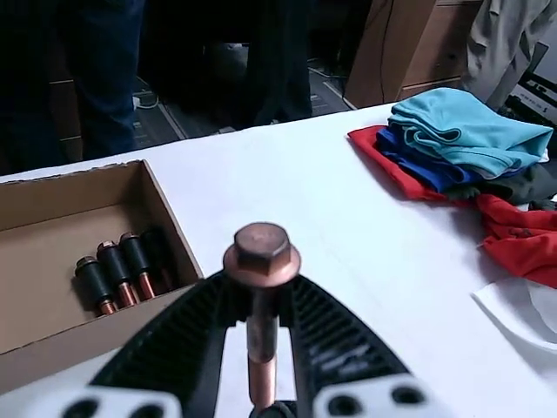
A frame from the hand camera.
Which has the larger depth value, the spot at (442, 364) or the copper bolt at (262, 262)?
The spot at (442, 364).

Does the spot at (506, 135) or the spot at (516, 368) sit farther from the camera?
The spot at (506, 135).

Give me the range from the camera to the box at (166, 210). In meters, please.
0.359 m.

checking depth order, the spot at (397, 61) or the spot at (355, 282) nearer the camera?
The spot at (355, 282).

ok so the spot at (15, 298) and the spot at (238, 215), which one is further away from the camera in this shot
The spot at (238, 215).

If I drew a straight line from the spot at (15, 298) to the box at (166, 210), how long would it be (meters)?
0.145 m.

